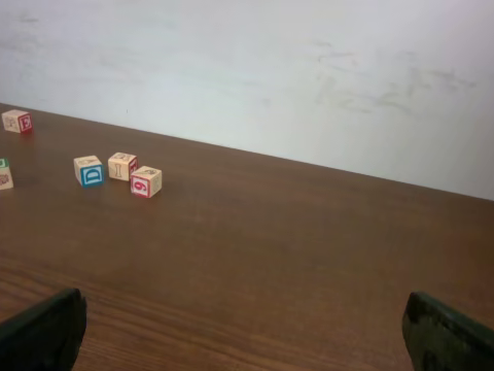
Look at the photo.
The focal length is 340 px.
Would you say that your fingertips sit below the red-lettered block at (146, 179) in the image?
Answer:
yes
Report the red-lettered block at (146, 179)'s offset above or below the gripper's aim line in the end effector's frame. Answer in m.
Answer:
down: 0.108 m
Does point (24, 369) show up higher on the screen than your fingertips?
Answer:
no
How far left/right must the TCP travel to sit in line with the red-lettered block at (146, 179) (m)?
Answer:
left: 0.131 m
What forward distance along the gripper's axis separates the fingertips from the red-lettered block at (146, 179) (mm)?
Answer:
335 mm
